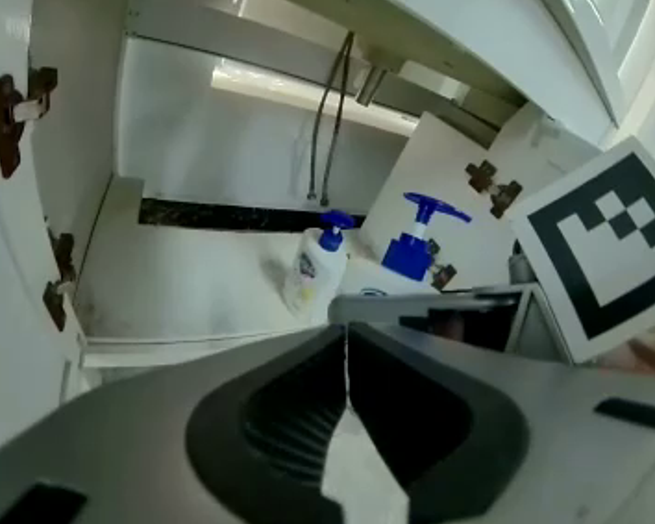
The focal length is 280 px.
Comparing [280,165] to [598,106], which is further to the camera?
[280,165]

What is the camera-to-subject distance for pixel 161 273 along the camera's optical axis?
16.86 inches

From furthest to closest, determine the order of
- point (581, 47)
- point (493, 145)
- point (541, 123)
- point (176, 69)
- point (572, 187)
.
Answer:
point (176, 69) → point (493, 145) → point (541, 123) → point (581, 47) → point (572, 187)

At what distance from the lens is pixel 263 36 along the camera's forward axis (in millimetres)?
424

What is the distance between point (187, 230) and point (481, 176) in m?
0.54

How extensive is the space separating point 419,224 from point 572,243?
11.5cm

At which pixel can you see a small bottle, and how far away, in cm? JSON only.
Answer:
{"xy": [313, 265], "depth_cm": 40.6}

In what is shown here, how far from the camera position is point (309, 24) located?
52.7 centimetres

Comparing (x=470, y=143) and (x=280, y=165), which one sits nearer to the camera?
(x=470, y=143)

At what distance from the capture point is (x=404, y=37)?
0.26 meters

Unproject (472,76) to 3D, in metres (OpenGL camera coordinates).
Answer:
(0.219, 0.267, -0.321)

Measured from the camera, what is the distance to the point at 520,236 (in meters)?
0.09

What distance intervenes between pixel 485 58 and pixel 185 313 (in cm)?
49.5

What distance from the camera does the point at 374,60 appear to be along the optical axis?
39.1 cm

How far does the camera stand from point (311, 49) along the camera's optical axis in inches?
18.61

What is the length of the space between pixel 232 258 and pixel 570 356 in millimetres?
503

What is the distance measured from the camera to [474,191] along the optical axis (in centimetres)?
41.7

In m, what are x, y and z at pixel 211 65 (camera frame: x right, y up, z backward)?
(-0.254, 0.394, -0.467)
